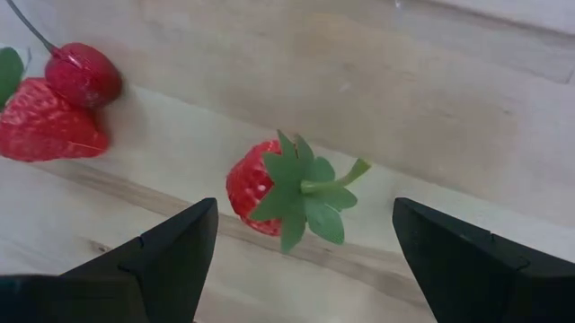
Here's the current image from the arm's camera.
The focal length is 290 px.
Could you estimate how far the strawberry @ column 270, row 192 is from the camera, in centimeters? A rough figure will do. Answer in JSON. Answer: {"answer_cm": 8}
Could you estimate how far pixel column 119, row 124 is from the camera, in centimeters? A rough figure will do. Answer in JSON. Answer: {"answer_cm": 12}
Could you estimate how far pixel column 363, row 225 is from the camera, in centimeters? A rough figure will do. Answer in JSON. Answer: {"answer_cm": 12}
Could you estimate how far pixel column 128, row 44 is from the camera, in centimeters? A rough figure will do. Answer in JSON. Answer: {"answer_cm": 11}
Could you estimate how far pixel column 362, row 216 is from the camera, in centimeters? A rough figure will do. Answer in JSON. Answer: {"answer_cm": 12}
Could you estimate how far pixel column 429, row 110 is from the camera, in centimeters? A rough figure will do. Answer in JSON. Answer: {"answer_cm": 10}
